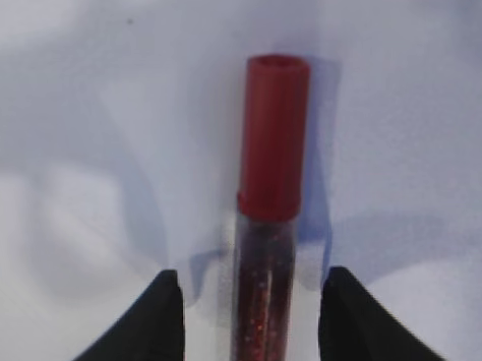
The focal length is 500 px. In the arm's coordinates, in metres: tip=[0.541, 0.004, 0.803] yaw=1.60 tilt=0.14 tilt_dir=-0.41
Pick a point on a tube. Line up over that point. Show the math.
Tube: pixel (264, 300)
Spot straight below the gripper: (249, 283)
Error right in the picture ≈ 0.004 m
Error up in the picture ≈ 0.001 m
Picture right, in the arm's axes = (cos(yaw), sin(yaw)) = (cos(1.60), sin(1.60)) = (-0.029, 1.000)
Picture up, in the arm's axes = (-sin(yaw), cos(yaw)) = (-1.000, -0.029)
Move = error right × picture right + error up × picture up = 0.004 × (-0.029, 1.000) + 0.001 × (-1.000, -0.029) = (-0.001, 0.004) m
New position = tip + move = (0.541, 0.004) + (-0.001, 0.004) = (0.540, 0.008) m
Distance to move = √((-0.001)² + 0.004²) = 0.004 m
Lined up before the move (within 0.02 m)? 0.004 < 0.02, so yes
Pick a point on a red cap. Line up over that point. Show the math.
Red cap: pixel (273, 136)
Spot straight below the gripper: (249, 283)
Error right in the picture ≈ 0.004 m
Error up in the picture ≈ 0.041 m
Picture right, in the arm's axes = (cos(yaw), sin(yaw)) = (cos(1.60), sin(1.60)) = (-0.029, 1.000)
Picture up, in the arm's axes = (-sin(yaw), cos(yaw)) = (-1.000, -0.029)
Move = error right × picture right + error up × picture up = 0.004 × (-0.029, 1.000) + 0.041 × (-1.000, -0.029) = (-0.041, 0.003) m
New position = tip + move = (0.541, 0.004) + (-0.041, 0.003) = (0.500, 0.007) m
Distance to move = √((-0.041)² + 0.003²) = 0.041 m
Lined up before the move (within 0.02 m)? 0.041 ≥ 0.02, so no
